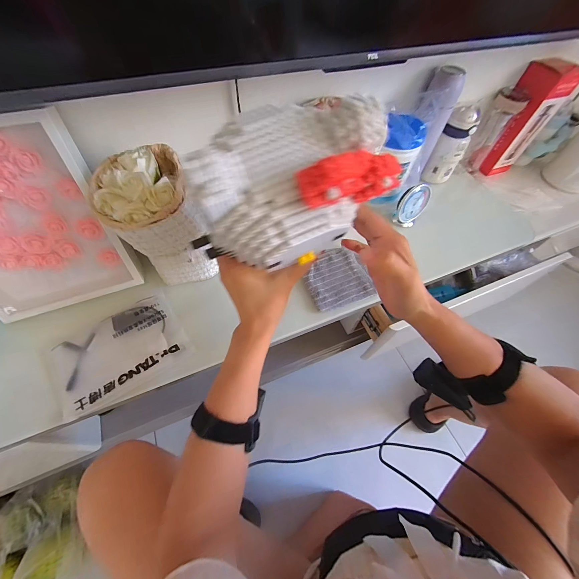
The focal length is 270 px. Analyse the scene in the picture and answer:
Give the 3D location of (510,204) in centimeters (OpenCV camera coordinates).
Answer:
(60.8, -23.4, 73.4)

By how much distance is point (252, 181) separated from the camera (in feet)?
0.640

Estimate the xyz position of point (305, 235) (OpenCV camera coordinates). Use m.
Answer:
(0.013, -0.044, 0.216)

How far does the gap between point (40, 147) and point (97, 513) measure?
45.6cm

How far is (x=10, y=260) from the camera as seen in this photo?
40.7 cm

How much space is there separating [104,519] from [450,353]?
0.423 m

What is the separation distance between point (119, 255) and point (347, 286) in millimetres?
408

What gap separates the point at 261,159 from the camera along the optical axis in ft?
0.645

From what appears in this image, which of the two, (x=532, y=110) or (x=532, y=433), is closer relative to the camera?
(x=532, y=433)

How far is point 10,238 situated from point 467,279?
89.7cm

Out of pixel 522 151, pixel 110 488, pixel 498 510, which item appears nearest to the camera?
pixel 110 488

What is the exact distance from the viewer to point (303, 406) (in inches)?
35.47

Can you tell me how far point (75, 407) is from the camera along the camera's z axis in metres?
0.383

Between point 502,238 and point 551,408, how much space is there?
0.614 meters

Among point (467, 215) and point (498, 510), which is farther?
point (467, 215)

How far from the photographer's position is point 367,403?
33.80 inches

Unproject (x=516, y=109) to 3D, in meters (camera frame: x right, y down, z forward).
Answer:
(0.547, -0.434, 0.641)

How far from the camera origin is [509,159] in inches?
29.97

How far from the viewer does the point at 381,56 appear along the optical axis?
1.209ft

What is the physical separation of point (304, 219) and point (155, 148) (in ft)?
0.991

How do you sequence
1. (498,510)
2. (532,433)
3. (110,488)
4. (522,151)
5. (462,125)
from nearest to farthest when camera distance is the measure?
(532,433) → (110,488) → (498,510) → (462,125) → (522,151)

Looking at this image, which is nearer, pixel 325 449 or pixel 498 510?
pixel 498 510

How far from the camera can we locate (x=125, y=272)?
47.4cm
